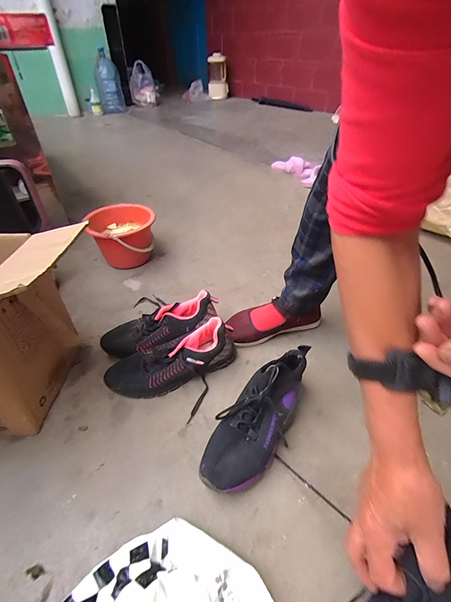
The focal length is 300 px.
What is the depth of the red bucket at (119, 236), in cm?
87.2
